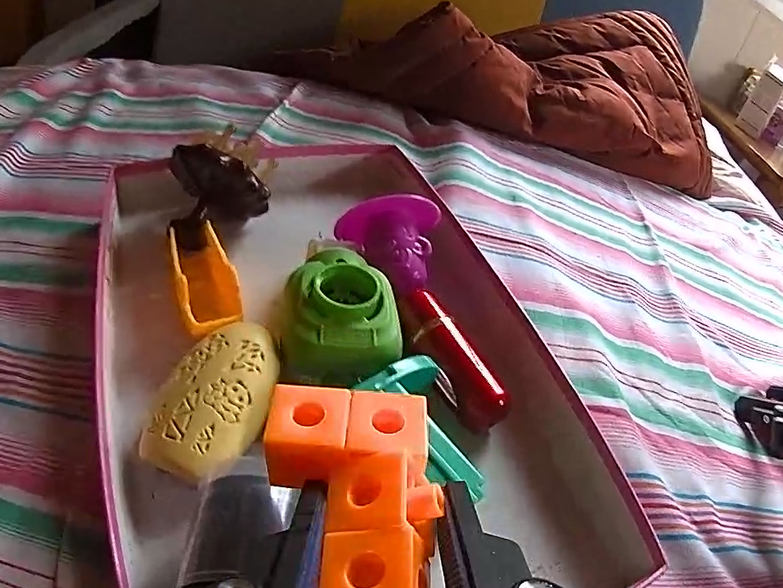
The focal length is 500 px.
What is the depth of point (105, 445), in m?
0.154
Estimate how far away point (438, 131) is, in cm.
40.8
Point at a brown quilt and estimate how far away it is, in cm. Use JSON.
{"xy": [601, 88], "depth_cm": 45.6}
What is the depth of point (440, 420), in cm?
21.8
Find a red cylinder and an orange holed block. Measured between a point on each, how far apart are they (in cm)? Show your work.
Red cylinder: at (434, 335), depth ≈ 22.2 cm
Orange holed block: at (375, 572), depth ≈ 9.5 cm
Offset in the image plane ≈ 5.9 cm
Depth offset = 22.2 - 9.5 = 12.7 cm
Straight-line distance = sqrt(offset in the image plane^2 + depth offset^2) = sqrt(5.9^2 + 12.7^2) = 14.0 cm
